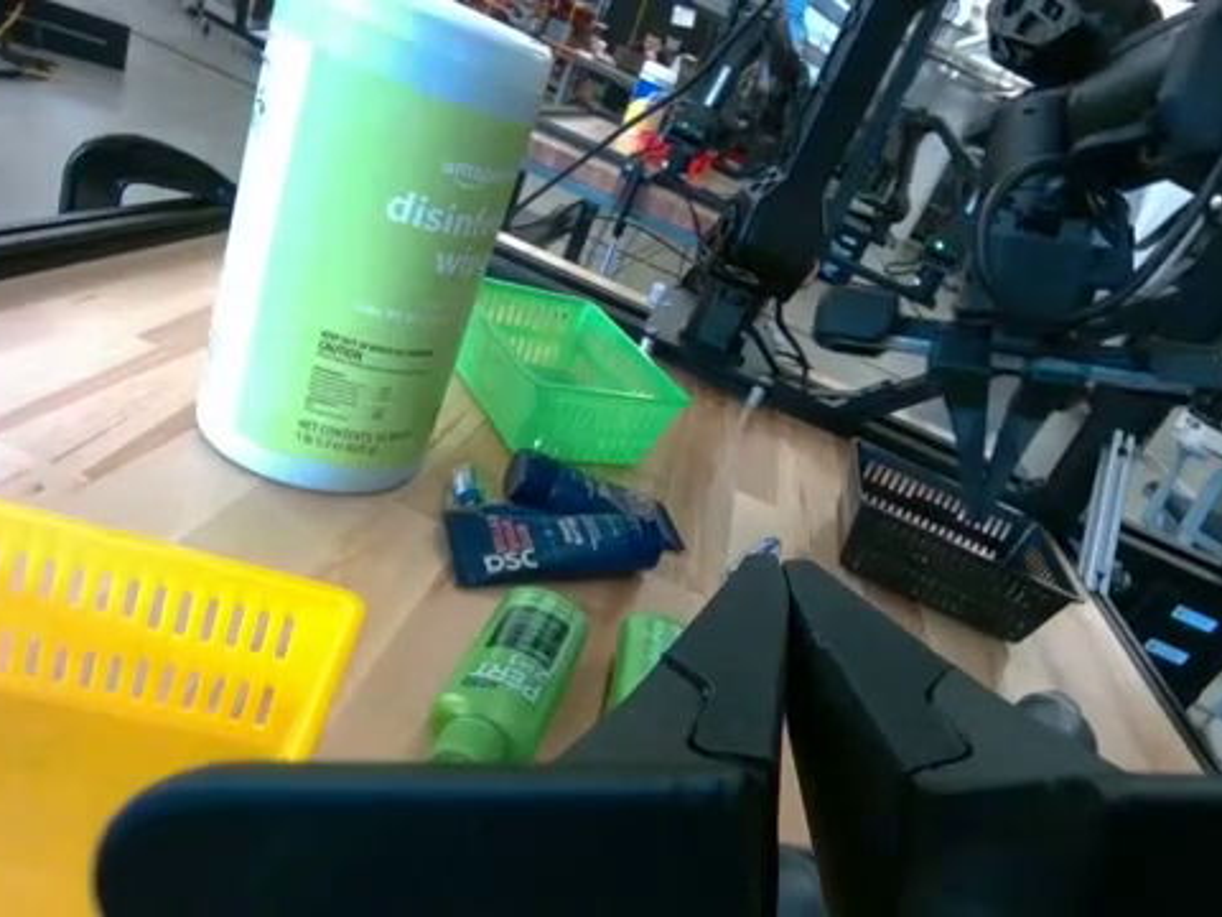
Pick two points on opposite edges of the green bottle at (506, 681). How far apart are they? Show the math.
True size: about 3.8 cm
Edges: (461, 660), (555, 705)
Size in the image = sqrt((555 - 461)^2 + (705 - 660)^2) = 104 px
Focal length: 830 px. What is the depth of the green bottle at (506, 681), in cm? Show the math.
Depth = focal length * true size / size in the image = 830 * 3.8 / 104 = 30.3 cm
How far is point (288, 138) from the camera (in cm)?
31.7
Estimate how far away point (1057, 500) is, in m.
0.792
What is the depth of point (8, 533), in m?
0.227
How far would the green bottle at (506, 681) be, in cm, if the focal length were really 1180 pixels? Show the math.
Depth = focal length * true size / size in the image = 1180 * 3.8 / 104 = 43.1 cm
